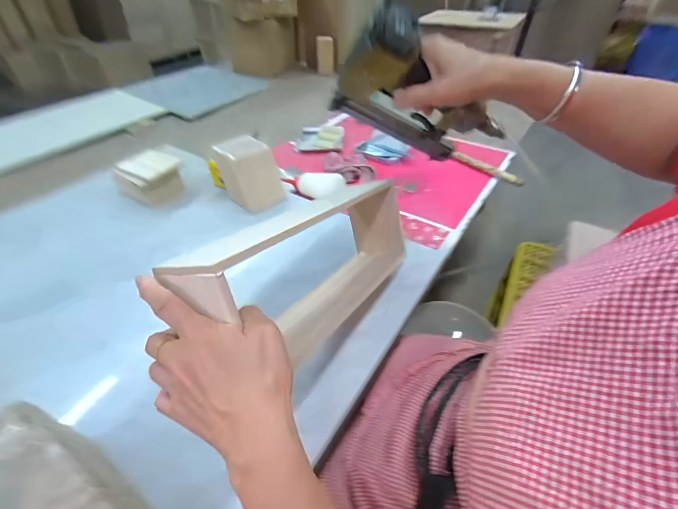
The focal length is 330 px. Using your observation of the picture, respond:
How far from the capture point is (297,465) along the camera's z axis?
21.2 cm

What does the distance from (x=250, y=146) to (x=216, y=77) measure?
78.2 cm

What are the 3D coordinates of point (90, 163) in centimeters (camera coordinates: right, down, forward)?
(-71.5, -26.3, 96.4)

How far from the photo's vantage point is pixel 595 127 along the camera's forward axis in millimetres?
361

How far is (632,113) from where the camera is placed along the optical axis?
0.343m

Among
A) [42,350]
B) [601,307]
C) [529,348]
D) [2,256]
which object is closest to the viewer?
[601,307]

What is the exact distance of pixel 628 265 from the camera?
0.677 ft

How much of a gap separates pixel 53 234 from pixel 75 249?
6.3 cm

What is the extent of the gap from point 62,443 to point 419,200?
707mm

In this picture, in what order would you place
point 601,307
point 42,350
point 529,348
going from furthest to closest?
point 42,350
point 529,348
point 601,307

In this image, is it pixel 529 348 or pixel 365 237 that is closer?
pixel 529 348

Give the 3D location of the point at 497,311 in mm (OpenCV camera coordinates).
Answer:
(497, 180, 1043)

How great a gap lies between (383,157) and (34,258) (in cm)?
75.8

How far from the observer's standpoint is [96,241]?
59.7cm

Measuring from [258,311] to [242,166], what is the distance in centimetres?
43.7

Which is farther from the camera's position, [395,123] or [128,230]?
[128,230]

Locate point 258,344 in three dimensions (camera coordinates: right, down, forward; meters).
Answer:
(-0.059, 0.066, 0.243)

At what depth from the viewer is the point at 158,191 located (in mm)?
681

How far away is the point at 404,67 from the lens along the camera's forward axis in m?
0.381

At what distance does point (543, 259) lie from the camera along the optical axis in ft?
3.664

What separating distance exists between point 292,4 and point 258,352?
4.872 feet

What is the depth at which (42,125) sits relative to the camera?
1.145 meters

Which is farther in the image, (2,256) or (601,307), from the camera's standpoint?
(2,256)
